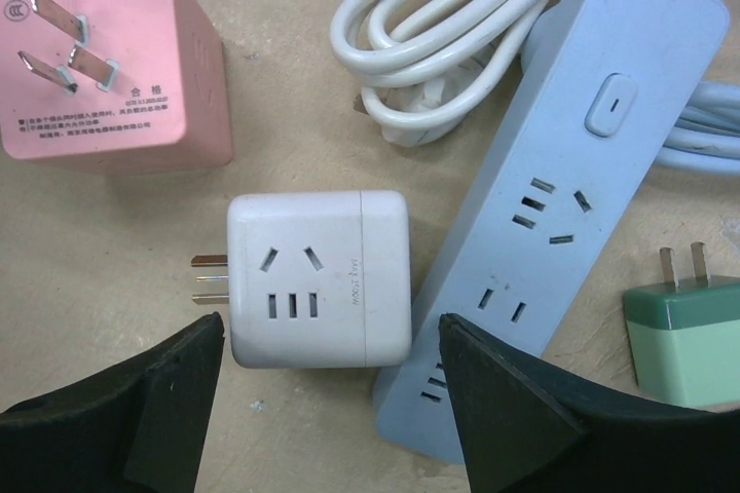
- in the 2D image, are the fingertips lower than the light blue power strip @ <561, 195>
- Yep.
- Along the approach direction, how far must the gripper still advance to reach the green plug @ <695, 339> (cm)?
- Still 0.6 cm.
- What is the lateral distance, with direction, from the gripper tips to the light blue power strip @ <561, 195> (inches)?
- 2.9 in right, roughly.
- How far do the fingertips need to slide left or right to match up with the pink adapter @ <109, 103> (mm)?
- Close to 69 mm left.
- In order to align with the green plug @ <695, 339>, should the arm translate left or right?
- Right, as far as I can tell.
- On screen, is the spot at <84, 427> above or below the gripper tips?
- In the shot, the spot at <84, 427> is below the gripper tips.
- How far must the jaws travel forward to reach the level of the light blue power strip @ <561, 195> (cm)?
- About 2.8 cm.
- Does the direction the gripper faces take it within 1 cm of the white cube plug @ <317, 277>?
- nope
